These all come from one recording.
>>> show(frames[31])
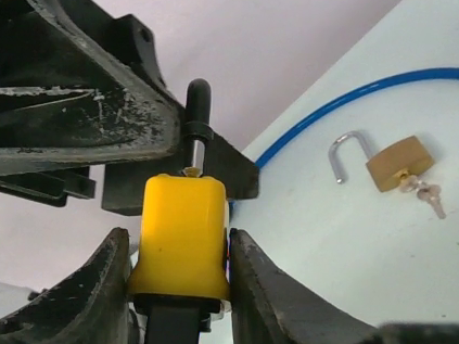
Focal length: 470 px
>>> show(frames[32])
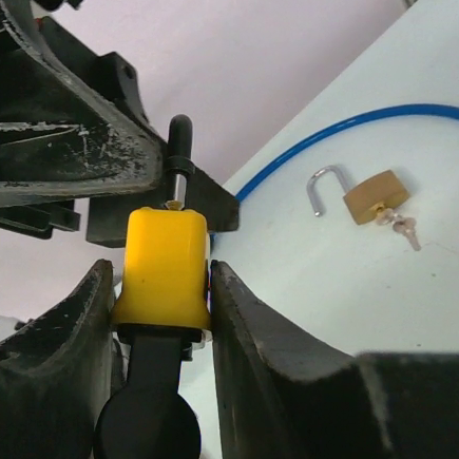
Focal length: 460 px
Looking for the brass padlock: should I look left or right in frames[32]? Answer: Right
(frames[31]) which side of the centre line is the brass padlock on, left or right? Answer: Right
